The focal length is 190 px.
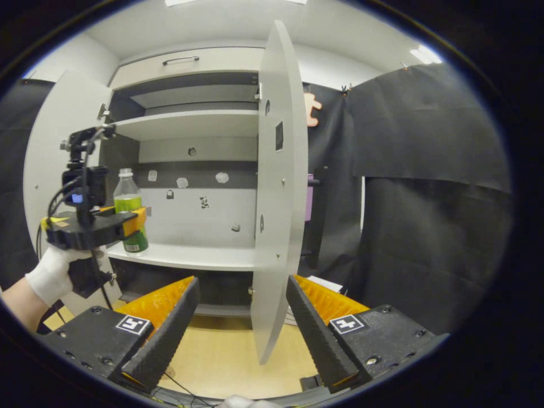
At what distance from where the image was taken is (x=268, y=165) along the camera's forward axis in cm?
31.1

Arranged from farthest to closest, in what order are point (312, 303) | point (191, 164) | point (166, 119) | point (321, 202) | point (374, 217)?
point (374, 217)
point (191, 164)
point (166, 119)
point (321, 202)
point (312, 303)

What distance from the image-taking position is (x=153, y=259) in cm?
39.7

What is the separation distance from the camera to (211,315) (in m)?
0.47

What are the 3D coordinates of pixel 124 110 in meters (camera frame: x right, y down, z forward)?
(-0.497, -0.392, 0.395)

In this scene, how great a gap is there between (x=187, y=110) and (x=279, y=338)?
3.540ft

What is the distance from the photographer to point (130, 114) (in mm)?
441

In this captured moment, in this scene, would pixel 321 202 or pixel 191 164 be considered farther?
pixel 191 164

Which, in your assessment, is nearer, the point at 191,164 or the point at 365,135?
the point at 191,164

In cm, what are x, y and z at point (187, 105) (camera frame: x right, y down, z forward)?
(-34.6, -50.5, 62.7)

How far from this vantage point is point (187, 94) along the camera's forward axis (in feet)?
1.74

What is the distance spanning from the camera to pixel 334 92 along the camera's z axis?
94.2 centimetres

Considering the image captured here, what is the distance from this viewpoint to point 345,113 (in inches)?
38.16

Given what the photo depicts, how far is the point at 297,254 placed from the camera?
184mm

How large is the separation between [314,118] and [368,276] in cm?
105.1

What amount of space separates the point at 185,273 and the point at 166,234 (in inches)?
8.16

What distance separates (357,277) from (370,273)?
15.1cm

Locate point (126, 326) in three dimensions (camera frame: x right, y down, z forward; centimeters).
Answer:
(-6.4, 6.6, 4.4)

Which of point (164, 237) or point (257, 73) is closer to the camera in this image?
point (257, 73)

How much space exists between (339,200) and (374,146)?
0.41 meters

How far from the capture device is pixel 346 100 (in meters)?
0.95

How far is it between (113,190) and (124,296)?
430 mm

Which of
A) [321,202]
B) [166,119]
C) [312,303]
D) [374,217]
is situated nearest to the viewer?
[312,303]
